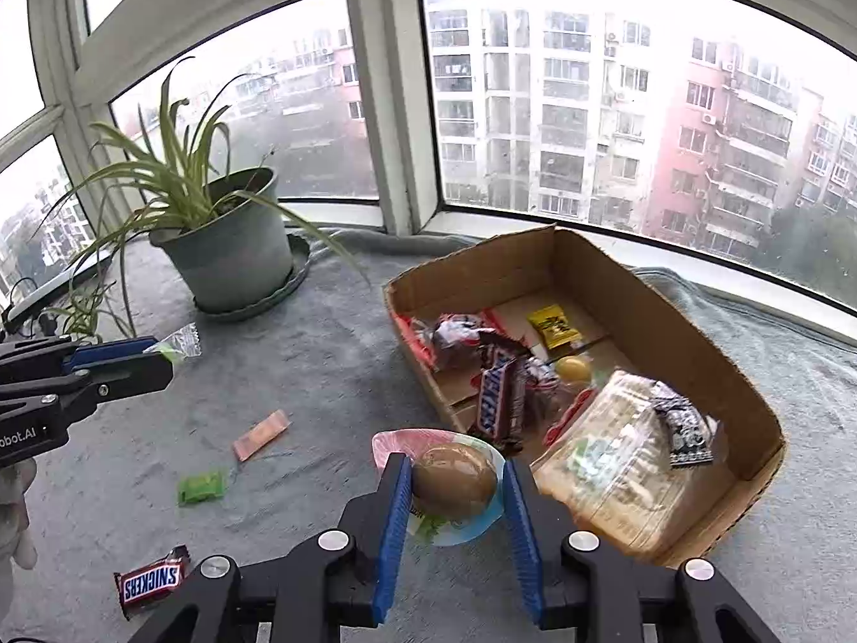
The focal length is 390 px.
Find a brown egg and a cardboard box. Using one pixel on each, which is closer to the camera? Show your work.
Brown egg: at (452, 477), depth ~ 11.3 cm
Cardboard box: at (629, 328), depth ~ 28.8 cm
Depths: 11.3 < 28.8
Answer: brown egg
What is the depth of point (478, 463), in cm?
12.1
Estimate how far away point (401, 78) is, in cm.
28.9
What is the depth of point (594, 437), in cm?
20.9
